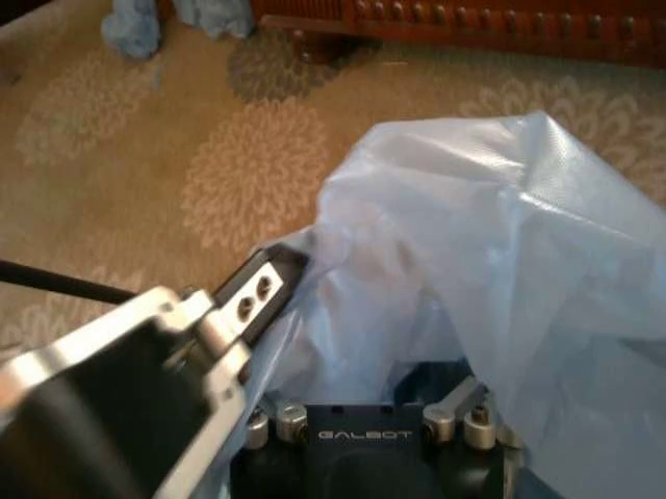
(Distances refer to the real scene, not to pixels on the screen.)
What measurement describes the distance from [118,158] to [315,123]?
499 millimetres

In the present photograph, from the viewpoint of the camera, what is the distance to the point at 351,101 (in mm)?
734

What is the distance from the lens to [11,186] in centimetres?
85.9

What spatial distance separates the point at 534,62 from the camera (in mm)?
664

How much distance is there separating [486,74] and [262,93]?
50.3cm

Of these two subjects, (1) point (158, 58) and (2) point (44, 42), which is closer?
(1) point (158, 58)

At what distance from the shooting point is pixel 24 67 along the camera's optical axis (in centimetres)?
116.0

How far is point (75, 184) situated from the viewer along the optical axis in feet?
2.657

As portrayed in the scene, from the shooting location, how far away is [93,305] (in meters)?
0.630

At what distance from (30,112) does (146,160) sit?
21.32 inches

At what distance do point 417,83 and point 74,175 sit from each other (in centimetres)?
83.7

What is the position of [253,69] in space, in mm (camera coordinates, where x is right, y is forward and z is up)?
(-216, 876, 362)

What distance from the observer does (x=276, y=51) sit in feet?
2.912

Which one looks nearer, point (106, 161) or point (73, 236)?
point (73, 236)

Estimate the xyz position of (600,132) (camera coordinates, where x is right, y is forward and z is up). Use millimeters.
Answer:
(446, 567, 155)

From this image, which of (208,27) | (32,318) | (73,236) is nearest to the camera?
(32,318)

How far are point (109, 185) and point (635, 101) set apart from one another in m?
1.063

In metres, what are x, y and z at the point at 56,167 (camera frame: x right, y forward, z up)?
(-0.716, 0.857, 0.167)

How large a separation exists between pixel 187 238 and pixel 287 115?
0.296 meters

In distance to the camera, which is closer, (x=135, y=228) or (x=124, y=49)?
(x=135, y=228)

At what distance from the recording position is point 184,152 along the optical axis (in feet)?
2.562

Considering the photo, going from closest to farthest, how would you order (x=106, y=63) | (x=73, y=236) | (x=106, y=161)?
(x=73, y=236), (x=106, y=161), (x=106, y=63)

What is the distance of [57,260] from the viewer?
702 mm
